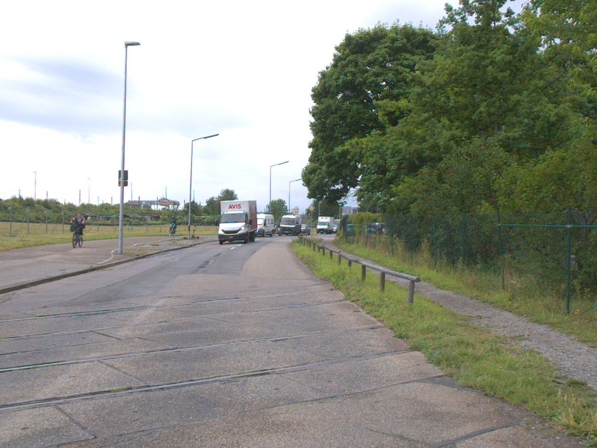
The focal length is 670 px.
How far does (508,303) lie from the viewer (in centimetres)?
1281

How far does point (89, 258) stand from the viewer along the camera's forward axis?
24189mm

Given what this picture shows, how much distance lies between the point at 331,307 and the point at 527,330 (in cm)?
353

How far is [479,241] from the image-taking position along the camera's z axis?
67.0 feet

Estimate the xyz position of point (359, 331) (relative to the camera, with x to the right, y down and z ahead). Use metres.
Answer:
(0.84, 1.41, 9.29)

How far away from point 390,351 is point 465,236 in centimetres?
1319

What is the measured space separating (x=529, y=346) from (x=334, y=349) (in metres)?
2.57

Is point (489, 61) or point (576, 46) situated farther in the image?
point (489, 61)

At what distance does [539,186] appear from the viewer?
15.7 m

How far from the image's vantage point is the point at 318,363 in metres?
7.29

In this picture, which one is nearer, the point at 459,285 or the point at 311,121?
the point at 459,285

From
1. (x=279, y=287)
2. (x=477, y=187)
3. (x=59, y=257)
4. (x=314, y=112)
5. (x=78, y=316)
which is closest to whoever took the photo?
(x=78, y=316)

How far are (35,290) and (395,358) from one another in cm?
941

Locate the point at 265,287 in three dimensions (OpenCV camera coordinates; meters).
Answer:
(-0.78, 1.44, 15.94)

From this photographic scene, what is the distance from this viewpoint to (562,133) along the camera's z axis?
23446mm

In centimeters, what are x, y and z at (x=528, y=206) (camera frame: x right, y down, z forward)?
(551, -40, 1624)

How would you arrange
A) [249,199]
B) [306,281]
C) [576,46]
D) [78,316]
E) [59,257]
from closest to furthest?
1. [78,316]
2. [576,46]
3. [306,281]
4. [59,257]
5. [249,199]

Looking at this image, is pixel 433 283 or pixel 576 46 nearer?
pixel 576 46

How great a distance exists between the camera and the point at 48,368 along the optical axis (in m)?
6.92

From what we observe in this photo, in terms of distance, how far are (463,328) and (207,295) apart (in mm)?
5887

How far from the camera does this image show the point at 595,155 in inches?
625

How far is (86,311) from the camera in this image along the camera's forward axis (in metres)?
11.0

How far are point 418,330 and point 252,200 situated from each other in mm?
39997
